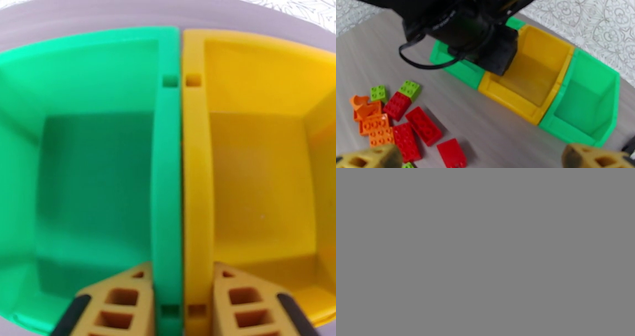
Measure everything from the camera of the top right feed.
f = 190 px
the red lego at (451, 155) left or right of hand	left
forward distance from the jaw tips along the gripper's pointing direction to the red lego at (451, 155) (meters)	0.097
